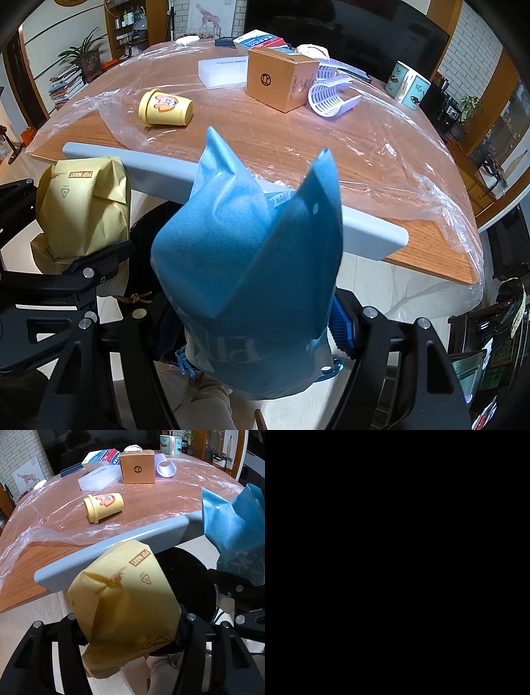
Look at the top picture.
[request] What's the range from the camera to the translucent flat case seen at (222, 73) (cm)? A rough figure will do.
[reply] Approximately 19 centimeters.
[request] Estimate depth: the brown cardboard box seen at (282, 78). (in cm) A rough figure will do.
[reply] Approximately 15 centimeters.
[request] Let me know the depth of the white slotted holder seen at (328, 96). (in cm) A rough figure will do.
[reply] Approximately 20 centimeters.
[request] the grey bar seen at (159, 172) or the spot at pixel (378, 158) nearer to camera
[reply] The grey bar seen at (159, 172).
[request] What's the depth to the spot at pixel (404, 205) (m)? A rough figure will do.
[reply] Approximately 0.15 meters.
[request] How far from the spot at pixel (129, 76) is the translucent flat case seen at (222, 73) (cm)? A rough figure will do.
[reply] Approximately 19 centimeters.
